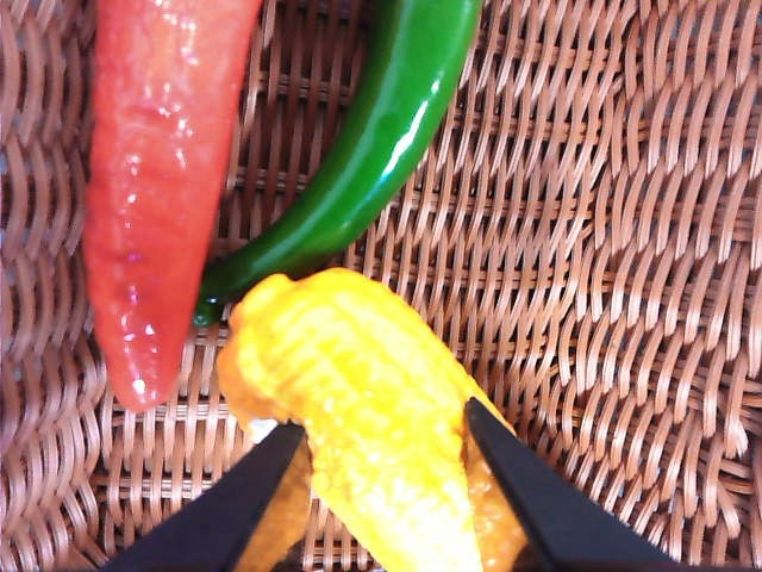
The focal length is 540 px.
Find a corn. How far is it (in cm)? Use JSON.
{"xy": [370, 417], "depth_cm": 11.1}
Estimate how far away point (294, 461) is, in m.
0.10
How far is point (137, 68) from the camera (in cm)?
10.8
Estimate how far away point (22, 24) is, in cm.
12.1
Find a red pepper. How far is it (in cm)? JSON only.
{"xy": [156, 179], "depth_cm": 11.5}
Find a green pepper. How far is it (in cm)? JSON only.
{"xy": [370, 143], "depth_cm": 12.4}
